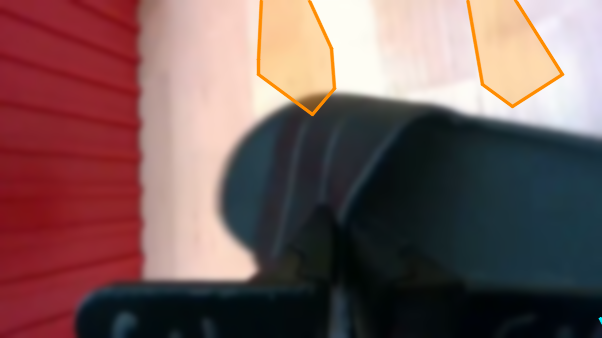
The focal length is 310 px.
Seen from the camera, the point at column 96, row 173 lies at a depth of 259 mm.
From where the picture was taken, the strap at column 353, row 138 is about 109 mm away.
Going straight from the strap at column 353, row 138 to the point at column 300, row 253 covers 52 mm.
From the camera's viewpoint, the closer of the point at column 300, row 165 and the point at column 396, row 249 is the point at column 396, row 249.
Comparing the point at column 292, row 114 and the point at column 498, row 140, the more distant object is the point at column 292, row 114.
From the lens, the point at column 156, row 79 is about 301 mm away.
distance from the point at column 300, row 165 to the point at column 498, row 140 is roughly 88 mm
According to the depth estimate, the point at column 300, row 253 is 71 mm from the camera.
